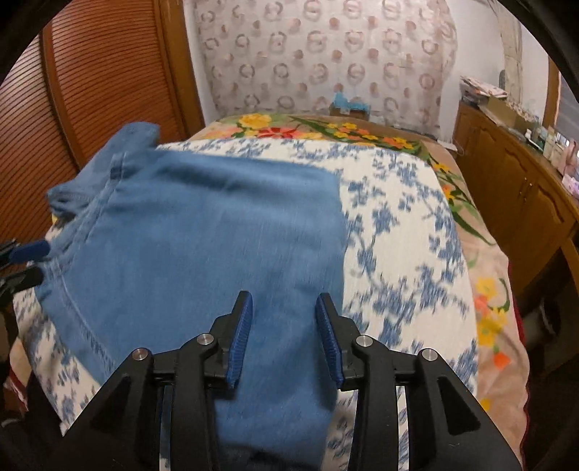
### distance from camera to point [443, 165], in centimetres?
I'd say 77.3 centimetres.

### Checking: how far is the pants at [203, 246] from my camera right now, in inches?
It's about 6.2 inches away.

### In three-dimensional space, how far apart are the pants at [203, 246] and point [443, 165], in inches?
It comes to 41.4 inches.

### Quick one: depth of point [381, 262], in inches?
The depth is 6.7 inches.

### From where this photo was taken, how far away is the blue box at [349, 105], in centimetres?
149.5 centimetres or so.

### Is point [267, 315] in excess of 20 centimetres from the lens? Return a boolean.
False

